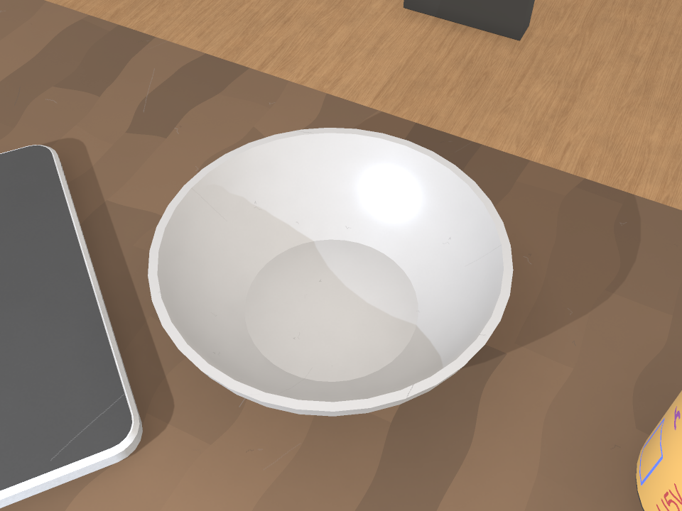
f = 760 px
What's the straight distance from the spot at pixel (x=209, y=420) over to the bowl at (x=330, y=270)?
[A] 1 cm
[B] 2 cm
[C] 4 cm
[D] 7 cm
[D]

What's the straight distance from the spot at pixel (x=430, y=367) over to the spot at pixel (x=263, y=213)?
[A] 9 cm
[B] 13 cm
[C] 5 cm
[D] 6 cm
[A]

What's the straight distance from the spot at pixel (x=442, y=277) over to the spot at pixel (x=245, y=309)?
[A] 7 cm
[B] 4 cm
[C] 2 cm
[A]

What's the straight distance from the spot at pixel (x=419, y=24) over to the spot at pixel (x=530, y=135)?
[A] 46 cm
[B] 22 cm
[A]

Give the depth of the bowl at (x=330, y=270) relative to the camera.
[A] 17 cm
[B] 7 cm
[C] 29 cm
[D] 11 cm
[C]

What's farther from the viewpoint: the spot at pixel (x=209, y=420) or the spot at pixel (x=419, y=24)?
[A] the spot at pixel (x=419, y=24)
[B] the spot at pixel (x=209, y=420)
[A]

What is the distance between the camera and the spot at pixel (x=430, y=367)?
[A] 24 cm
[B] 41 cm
[A]

